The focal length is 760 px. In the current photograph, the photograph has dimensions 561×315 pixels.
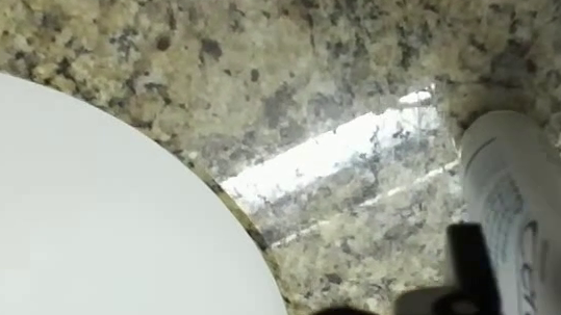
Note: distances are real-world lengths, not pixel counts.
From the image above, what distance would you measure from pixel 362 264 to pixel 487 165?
0.340 feet

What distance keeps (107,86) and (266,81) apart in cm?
6.6

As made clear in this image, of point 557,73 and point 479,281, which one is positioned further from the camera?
point 557,73

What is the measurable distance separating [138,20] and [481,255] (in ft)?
0.708

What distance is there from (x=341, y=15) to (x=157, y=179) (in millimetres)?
108

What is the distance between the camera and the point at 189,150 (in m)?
0.338

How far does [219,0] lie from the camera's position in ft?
1.041

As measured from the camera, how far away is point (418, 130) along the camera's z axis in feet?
1.050

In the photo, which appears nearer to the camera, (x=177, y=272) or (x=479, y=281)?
(x=479, y=281)

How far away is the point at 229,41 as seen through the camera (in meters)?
0.321

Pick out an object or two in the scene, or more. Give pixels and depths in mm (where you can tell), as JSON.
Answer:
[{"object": "tube", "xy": [539, 248]}, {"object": "lid", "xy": [500, 129], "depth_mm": 284}]

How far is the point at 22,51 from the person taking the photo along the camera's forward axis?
0.336 m

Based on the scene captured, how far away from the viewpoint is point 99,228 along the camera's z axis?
35.7cm

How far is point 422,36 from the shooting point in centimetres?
30.9

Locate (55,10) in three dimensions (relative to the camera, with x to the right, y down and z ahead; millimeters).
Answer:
(-88, -58, 329)

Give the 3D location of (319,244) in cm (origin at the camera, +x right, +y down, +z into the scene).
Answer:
(1.7, 3.9, 34.2)

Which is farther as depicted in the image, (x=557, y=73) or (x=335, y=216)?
(x=335, y=216)

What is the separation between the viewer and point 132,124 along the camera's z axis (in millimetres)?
338
